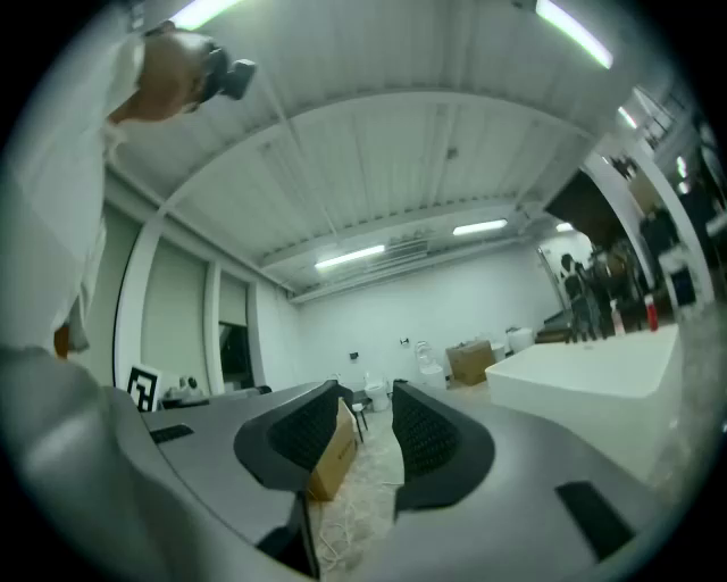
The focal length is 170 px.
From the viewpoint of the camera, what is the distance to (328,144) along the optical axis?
1320mm

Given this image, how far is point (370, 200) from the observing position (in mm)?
2131

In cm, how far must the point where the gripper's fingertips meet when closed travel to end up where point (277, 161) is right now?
198.2

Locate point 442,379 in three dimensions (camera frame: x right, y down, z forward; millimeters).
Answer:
(1328, 1445, 2614)

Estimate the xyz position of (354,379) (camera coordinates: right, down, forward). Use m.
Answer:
(-0.203, 1.801, 3.435)

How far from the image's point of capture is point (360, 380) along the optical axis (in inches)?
134.65

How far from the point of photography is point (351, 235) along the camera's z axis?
2.472 m

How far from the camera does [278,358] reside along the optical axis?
2.672 metres

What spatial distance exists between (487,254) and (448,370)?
3056mm

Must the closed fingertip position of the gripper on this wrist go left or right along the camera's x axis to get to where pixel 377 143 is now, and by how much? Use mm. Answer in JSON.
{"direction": "right", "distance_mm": 140}

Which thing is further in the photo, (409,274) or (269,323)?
(409,274)

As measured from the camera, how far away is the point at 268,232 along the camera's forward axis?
7.001ft

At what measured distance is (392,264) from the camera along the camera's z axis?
3.498m

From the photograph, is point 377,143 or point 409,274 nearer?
point 377,143

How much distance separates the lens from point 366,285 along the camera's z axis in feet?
12.956

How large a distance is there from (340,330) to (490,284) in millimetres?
3741

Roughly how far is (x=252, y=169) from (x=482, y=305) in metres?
4.684

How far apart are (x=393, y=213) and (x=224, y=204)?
2.250 metres

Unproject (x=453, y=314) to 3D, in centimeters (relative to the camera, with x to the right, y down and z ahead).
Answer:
(199.1, 44.4, 357.2)

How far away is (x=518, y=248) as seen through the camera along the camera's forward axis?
3761 millimetres

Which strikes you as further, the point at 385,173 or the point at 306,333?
the point at 306,333

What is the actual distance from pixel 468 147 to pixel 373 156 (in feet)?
3.986

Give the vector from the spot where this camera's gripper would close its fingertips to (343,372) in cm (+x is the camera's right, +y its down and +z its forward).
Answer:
(-44.3, 162.3, 339.2)

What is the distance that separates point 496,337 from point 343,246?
12.721ft

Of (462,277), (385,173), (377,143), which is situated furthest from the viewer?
(462,277)

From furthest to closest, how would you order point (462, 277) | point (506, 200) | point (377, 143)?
1. point (462, 277)
2. point (506, 200)
3. point (377, 143)

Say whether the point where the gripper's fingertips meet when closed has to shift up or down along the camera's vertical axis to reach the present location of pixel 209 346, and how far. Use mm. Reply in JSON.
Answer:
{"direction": "down", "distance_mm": 532}
